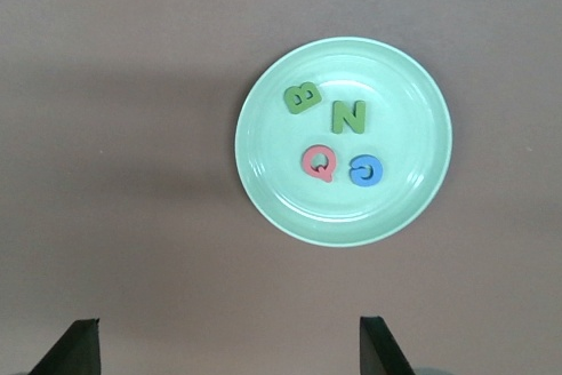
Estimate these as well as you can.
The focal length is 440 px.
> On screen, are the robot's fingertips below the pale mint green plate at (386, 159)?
yes
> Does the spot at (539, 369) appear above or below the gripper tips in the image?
below
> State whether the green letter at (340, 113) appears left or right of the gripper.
right
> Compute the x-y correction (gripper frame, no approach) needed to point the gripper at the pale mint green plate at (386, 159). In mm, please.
right 136 mm; up 34 mm
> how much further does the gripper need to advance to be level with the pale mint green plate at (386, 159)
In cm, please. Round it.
26 cm
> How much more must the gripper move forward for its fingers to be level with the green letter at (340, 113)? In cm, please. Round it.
26 cm
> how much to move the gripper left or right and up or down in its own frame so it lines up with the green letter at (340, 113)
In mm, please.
right 90 mm; up 77 mm
